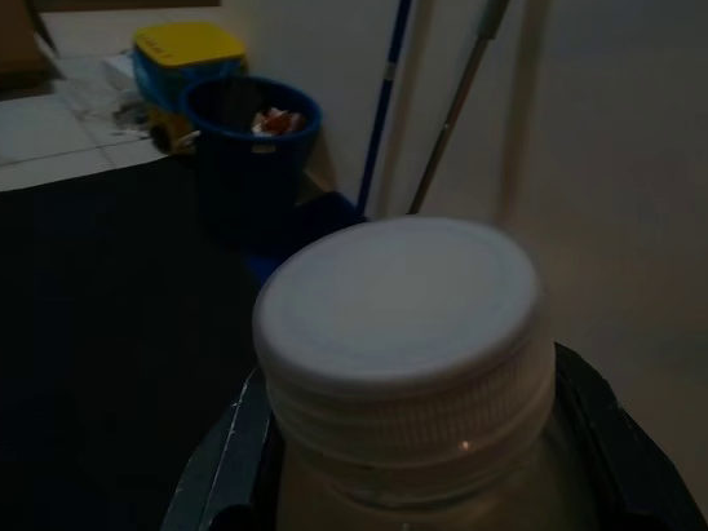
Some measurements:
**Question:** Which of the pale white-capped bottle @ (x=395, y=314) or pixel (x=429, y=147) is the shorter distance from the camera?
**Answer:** The pale white-capped bottle @ (x=395, y=314) is in front.

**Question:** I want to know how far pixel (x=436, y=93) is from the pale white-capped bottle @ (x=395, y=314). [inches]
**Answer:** Straight line: 33.8 inches.

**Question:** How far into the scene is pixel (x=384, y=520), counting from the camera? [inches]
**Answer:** Depth: 2.6 inches.

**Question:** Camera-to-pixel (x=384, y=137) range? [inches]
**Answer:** About 39.1 inches from the camera.

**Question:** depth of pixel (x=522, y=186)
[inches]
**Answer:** Looks like 31.2 inches.

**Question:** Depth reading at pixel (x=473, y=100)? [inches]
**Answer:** I'd estimate 31.9 inches.

